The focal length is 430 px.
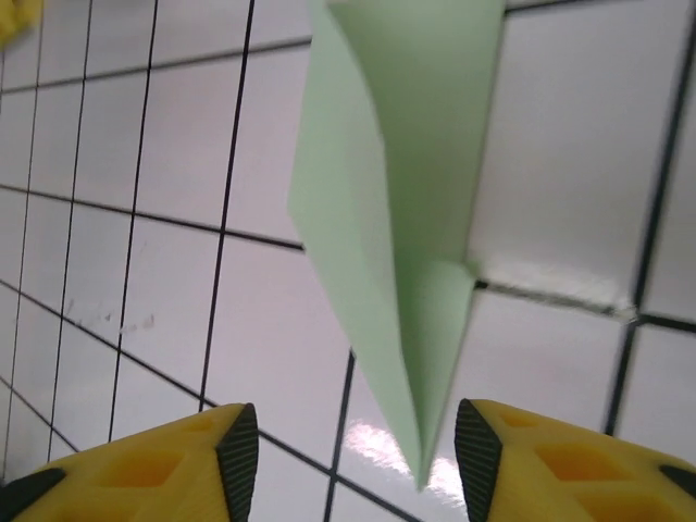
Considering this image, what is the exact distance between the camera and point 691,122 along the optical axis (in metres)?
0.124

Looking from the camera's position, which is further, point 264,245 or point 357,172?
point 264,245

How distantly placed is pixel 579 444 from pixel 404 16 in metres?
0.174

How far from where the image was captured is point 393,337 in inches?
7.12

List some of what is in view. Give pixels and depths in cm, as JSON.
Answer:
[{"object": "plane", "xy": [402, 207], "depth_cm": 17.9}]

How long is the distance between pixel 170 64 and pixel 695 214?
29.1cm

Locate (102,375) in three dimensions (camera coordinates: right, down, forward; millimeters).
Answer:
(-187, 84, 326)

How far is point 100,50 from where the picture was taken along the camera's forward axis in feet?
1.095

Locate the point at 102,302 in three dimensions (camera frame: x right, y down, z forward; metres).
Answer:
(-0.188, 0.029, 0.327)

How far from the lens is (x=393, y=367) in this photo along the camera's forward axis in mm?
181

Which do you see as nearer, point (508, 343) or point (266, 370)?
point (508, 343)

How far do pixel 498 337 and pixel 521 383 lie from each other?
0.017m

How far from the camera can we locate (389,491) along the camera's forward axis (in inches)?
7.12

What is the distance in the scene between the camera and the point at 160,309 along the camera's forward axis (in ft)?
0.922

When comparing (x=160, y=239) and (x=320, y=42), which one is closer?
(x=320, y=42)

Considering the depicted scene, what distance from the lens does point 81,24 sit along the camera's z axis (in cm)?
35.4

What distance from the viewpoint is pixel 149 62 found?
294mm

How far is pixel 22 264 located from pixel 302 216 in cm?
37.0
